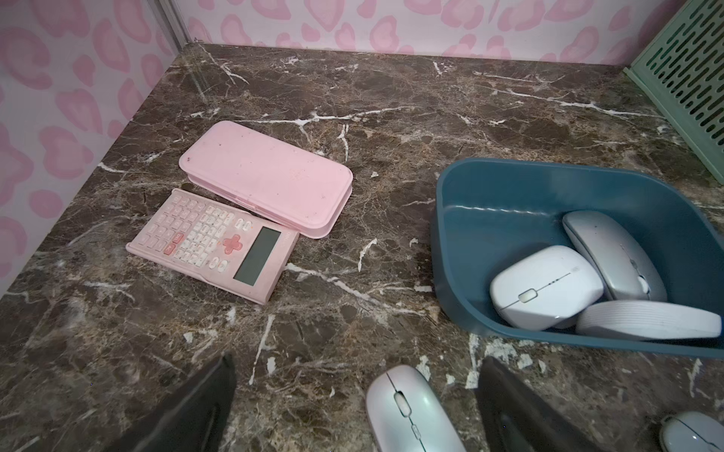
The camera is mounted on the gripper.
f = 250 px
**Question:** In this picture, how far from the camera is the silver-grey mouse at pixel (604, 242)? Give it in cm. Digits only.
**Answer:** 26.2

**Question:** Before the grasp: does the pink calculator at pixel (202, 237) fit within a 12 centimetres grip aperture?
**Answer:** yes

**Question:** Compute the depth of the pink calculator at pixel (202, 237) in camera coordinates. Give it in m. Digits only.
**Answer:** 0.266

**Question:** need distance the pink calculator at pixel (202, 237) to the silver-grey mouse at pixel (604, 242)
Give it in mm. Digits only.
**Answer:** 419

